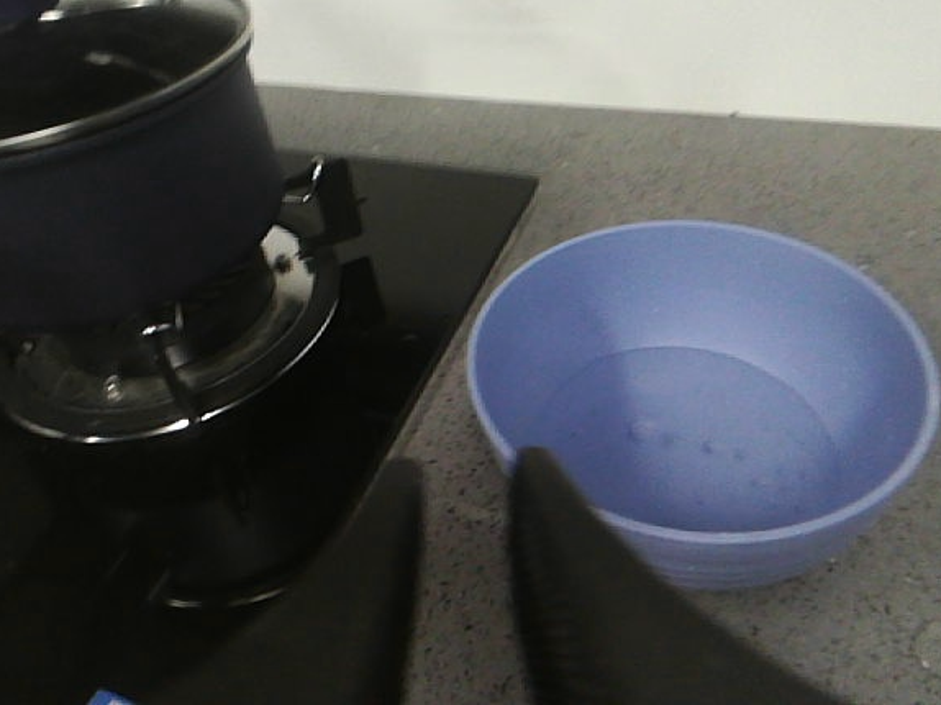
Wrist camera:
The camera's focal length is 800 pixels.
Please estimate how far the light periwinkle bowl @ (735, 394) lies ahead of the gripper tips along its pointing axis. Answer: Looks like 18.8 centimetres.
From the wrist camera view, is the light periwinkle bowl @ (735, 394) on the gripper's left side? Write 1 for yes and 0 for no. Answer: 0
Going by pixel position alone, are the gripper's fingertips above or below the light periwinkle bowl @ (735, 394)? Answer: The gripper's fingertips appear below the light periwinkle bowl @ (735, 394) in the image.
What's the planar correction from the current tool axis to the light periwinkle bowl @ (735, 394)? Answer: It's 10.8 centimetres right and 8.0 centimetres down in the gripper's frame.
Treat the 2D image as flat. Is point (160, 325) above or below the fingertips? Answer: In the 2D image, point (160, 325) is above the fingertips.
